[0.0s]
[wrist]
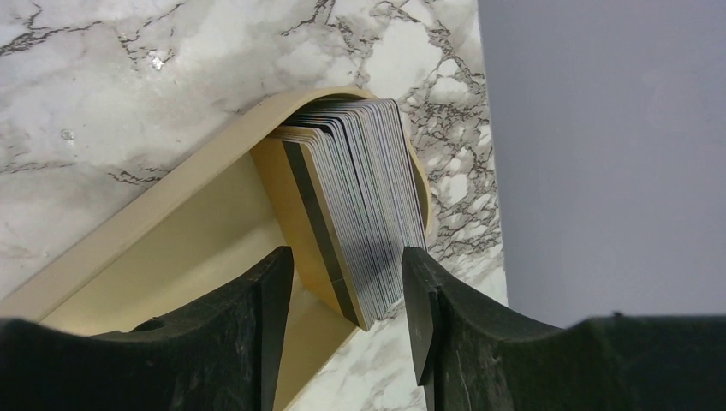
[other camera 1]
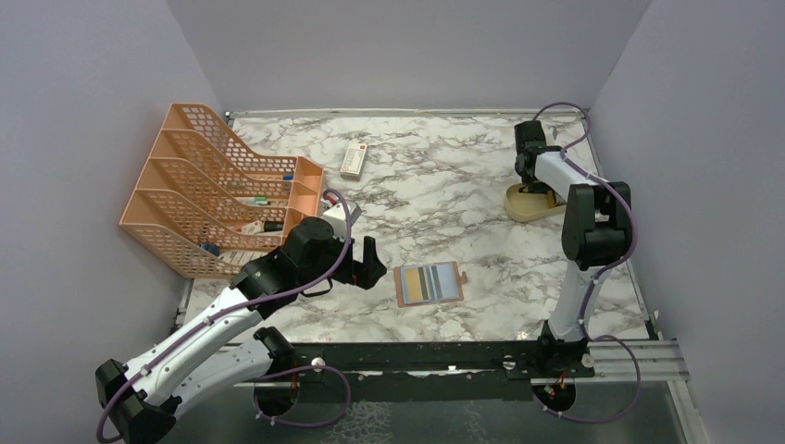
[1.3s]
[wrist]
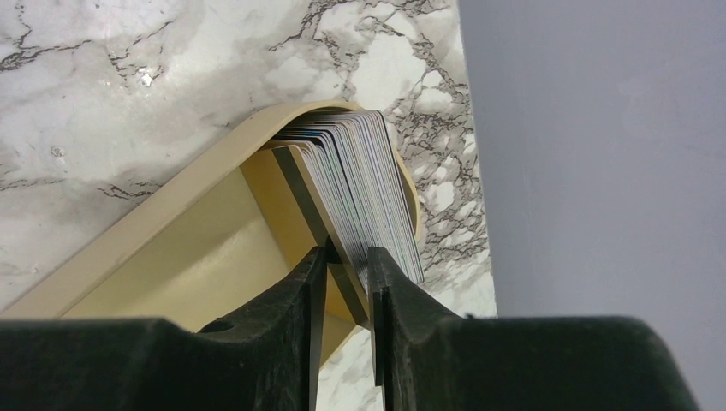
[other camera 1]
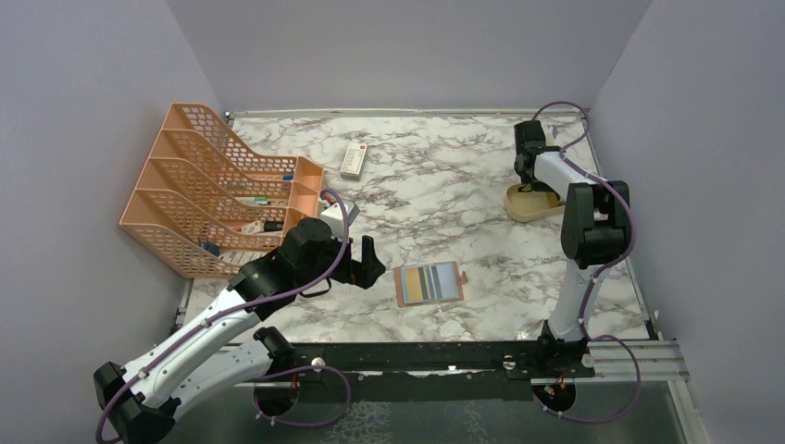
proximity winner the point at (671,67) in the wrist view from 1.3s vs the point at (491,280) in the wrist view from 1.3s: point at (671,67) in the wrist view from 1.3s
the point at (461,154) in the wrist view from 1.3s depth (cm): 27
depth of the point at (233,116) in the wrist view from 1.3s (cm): 17
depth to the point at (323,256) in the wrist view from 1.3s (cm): 13
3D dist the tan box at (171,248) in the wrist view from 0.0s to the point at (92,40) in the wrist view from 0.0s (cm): 8
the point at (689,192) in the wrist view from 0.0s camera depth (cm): 23
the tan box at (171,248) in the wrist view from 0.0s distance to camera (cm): 16
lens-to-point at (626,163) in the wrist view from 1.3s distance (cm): 25
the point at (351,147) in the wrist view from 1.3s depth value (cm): 13
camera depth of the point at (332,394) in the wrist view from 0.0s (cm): 24
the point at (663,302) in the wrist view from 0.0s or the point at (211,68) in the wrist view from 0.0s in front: point at (211,68) in the wrist view from 0.0s
